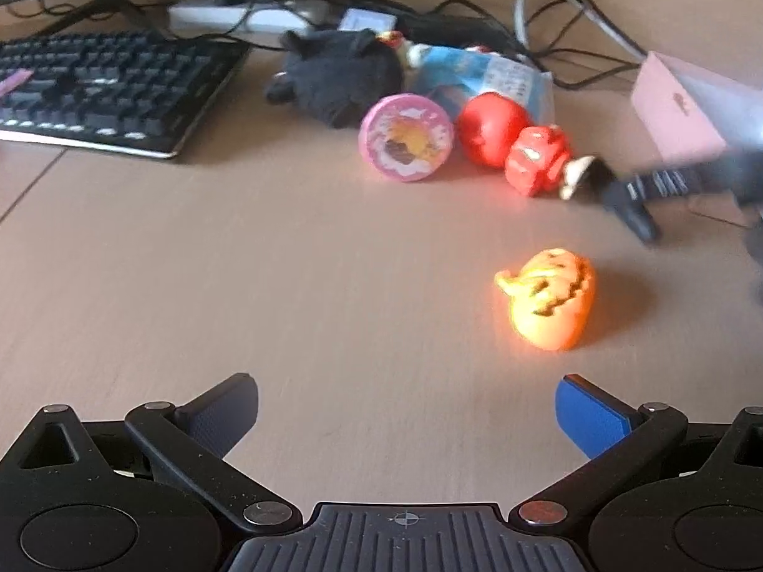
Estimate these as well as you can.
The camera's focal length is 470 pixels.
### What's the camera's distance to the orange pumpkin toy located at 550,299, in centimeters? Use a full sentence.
The camera is separated from the orange pumpkin toy located at 550,299 by 21.7 centimeters.

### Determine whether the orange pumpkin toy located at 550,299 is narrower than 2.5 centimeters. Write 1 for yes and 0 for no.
0

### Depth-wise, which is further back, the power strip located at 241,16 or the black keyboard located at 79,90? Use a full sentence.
For the power strip located at 241,16 versus the black keyboard located at 79,90, the deeper object is the power strip.

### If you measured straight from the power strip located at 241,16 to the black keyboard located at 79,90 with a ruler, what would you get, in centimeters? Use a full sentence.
A string stretched from the power strip located at 241,16 to the black keyboard located at 79,90 would measure 21.9 centimeters.

